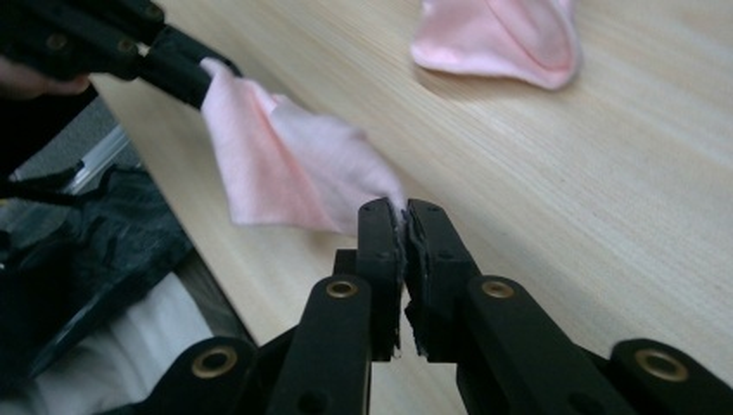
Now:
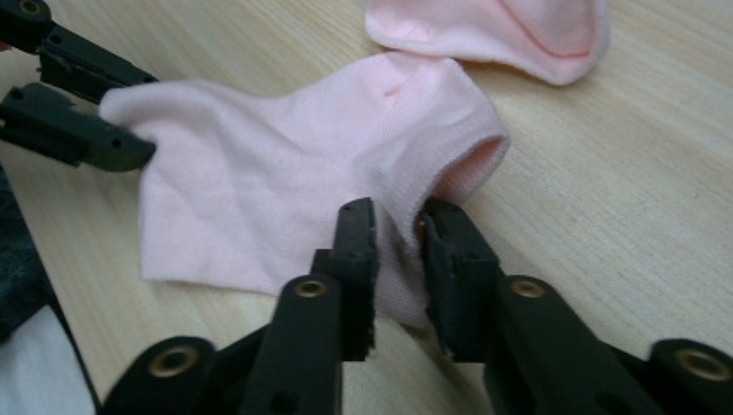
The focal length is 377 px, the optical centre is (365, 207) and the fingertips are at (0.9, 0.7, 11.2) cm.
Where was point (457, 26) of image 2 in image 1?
[477, 51]
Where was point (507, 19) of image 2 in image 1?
[513, 44]
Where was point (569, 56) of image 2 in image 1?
[557, 69]
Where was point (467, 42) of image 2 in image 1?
[485, 63]
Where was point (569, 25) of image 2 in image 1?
[554, 48]
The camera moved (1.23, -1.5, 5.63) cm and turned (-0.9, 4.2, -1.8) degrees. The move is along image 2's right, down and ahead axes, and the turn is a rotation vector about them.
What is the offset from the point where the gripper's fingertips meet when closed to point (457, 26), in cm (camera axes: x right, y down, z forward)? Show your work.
In image 1: (477, 51)
Lens distortion: small
Corrected for the turn = (477, 51) rotated by (0.9, -4.2, 1.8) degrees = (453, 50)
Disparity in y = 50 - 26 = 24 px
Pixels from centre = 50 - 207 = -157 px
Depth = (focal length × move down - pixels from centre × move ahead) / disparity = (377 × (-1.5) - (-157) × 5.63) / 24 = (-565.5 - (-883.91)) / 24 = 318.41 / 24 = 13.3 cm
Right of the camera = (x - centre x) × depth / focal length = (457 - 365) × 13.3 / 377 = 3.2 cm
Down from the camera = (y - centre y) × depth / focal length = (26 - 207) × 13.3 / 377 = -6.4 cm
Offset = (right, down, depth) - fingertips = (3.2, -6.4, 13.3) - (0.9, 0.7, 11.2) = (2.3, -7.1, 2.1) cm
Between the fingers? no
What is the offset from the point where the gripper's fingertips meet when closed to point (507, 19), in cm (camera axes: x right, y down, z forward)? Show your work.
In image 1: (513, 44)
Lens distortion: small
Corrected for the turn = (513, 44) rotated by (0.9, -4.2, 1.8) degrees = (488, 45)
Disparity in y = 45 - 19 = 26 px
Pixels from centre = 45 - 207 = -162 px
Depth = (focal length × move down - pixels from centre × move ahead) / disparity = (377 × (-1.5) - (-162) × 5.63) / 26 = (-565.5 - (-912.06)) / 26 = 346.56 / 26 = 13.3 cm
Right of the camera = (x - centre x) × depth / focal length = (507 - 365) × 13.3 / 377 = 5.0 cm
Down from the camera = (y - centre y) × depth / focal length = (19 - 207) × 13.3 / 377 = -6.6 cm
Offset = (right, down, depth) - fingertips = (5.0, -6.6, 13.3) - (0.9, 0.7, 11.2) = (4.1, -7.3, 2.1) cm
Between the fingers? no
